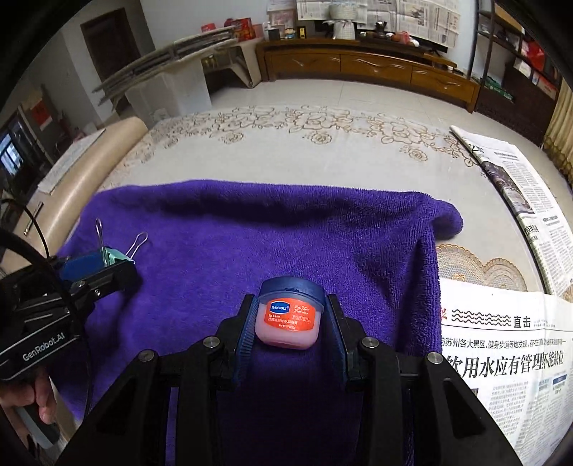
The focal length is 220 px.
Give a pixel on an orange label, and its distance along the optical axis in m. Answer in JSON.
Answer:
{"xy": [289, 317], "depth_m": 0.108}

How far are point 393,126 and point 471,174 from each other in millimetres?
118

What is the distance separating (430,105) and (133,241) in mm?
1799

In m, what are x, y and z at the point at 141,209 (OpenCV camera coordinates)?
(-0.144, -0.034, 0.176)

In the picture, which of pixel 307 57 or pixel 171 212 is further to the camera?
pixel 307 57

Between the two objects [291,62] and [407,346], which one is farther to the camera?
[291,62]

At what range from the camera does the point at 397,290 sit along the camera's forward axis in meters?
0.118

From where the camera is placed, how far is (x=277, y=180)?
0.198 meters

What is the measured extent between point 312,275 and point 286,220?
42 mm

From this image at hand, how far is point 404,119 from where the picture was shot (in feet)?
0.803

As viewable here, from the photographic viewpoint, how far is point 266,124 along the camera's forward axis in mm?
260

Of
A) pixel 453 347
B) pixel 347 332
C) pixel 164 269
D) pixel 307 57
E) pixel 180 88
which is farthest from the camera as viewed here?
pixel 307 57

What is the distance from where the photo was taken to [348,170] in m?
0.196

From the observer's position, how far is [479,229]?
14.6cm

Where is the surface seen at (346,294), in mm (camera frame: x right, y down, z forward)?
(34, 30, 130)

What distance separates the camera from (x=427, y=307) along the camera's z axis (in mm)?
92

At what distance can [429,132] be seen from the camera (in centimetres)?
22.7

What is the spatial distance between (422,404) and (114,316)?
0.693 feet
